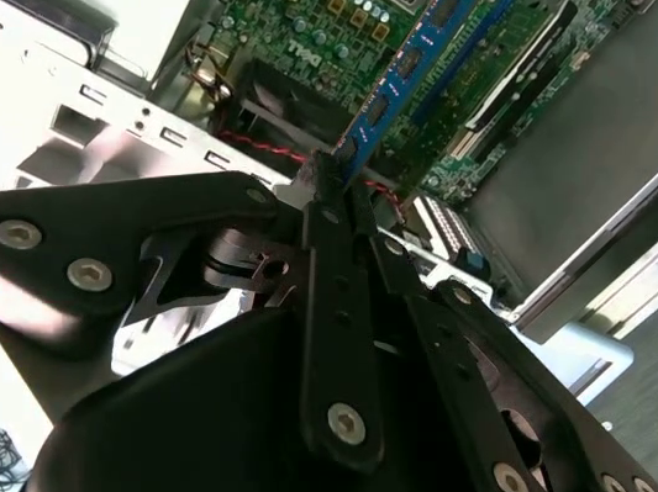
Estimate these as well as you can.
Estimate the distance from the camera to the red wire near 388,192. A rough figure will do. ~10 in
